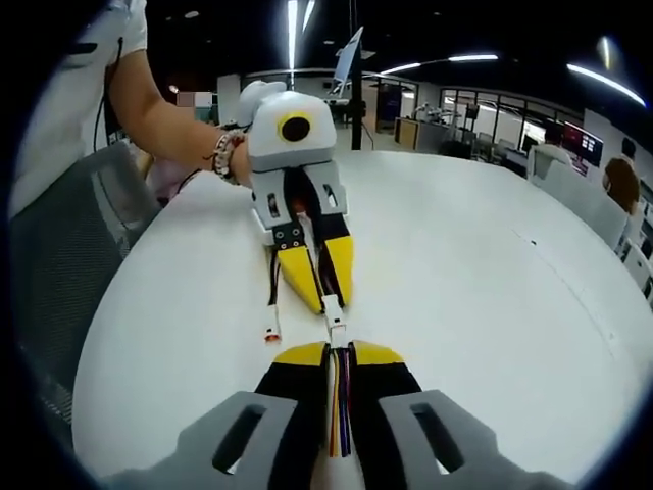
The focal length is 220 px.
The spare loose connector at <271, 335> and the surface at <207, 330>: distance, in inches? About 2.0 in.
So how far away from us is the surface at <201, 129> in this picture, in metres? About 0.219 m from the camera.
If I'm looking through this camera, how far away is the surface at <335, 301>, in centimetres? It's 14.5 cm away.
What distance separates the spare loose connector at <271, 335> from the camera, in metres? That's 0.135 m.
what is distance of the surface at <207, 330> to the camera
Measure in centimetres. 13.2 cm.
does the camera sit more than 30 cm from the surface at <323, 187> nope
